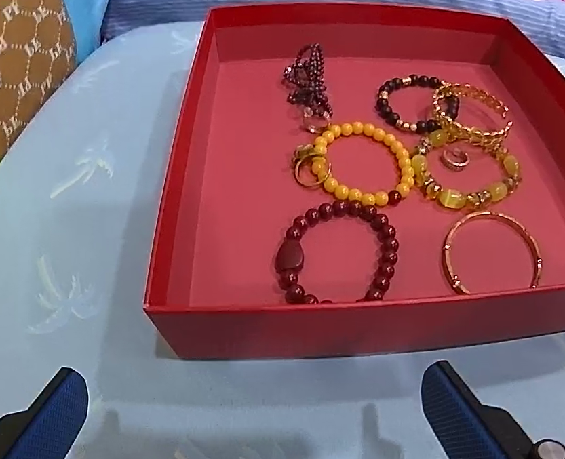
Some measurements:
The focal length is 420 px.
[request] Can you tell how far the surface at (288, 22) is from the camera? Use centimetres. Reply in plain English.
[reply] Somewhere near 28.2 cm.
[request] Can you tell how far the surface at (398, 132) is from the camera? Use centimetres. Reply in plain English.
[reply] Somewhere near 25.1 cm.
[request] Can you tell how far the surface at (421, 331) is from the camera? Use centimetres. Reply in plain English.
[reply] Somewhere near 14.7 cm.
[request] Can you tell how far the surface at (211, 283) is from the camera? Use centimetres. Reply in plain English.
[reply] Somewhere near 19.0 cm.
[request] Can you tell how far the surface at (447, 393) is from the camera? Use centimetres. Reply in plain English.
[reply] Somewhere near 9.1 cm.
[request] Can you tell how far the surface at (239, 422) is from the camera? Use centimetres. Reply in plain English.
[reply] Somewhere near 15.2 cm.
